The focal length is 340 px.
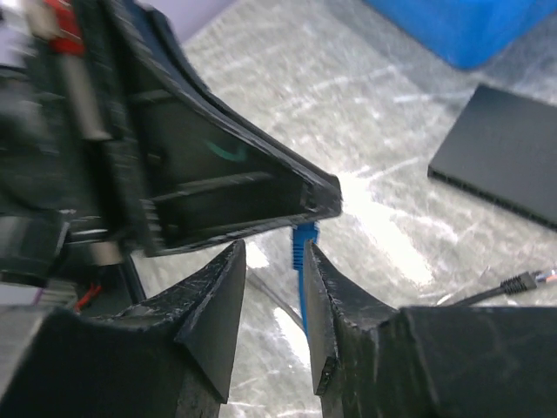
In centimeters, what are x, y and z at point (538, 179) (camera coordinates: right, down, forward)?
(21.1, -2.3, 28.2)

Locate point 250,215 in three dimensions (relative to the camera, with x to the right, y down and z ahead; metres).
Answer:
(-0.016, 0.004, 0.155)

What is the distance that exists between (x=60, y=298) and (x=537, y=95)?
587mm

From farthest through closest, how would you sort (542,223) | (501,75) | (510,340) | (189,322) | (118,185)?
(501,75)
(542,223)
(118,185)
(189,322)
(510,340)

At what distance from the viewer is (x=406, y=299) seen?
0.31m

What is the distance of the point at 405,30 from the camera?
1.325 ft

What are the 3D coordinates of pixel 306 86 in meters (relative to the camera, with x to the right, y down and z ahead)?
(0.027, -0.150, 0.427)

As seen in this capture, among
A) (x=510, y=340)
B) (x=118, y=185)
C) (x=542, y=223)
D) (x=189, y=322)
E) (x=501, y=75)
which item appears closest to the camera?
(x=510, y=340)

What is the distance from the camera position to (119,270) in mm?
418

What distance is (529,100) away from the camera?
30.6 centimetres

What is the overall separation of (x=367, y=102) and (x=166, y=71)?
306 mm

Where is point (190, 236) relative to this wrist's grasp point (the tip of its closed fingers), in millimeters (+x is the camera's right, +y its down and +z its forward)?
(-37, -5, 3)

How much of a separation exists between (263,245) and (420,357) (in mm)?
346

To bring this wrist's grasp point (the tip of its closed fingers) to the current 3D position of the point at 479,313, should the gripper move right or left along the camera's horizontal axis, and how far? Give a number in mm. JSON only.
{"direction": "right", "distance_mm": 25}

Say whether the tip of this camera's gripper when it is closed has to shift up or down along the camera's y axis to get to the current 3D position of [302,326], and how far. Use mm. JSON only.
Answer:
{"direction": "down", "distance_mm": 97}

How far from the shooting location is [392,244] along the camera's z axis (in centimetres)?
32.8

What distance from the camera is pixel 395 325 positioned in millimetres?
36

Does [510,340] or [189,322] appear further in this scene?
[189,322]

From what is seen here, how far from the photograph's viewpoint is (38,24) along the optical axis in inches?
4.32

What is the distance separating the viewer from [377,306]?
0.08 m

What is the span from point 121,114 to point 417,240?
0.28 m

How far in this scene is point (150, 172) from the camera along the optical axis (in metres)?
0.14

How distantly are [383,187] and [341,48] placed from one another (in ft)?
0.65

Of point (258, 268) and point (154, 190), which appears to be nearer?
point (154, 190)

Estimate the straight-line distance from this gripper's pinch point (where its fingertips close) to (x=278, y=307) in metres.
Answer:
0.21

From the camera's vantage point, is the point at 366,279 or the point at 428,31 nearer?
the point at 366,279

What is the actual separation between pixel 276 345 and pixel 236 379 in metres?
0.05
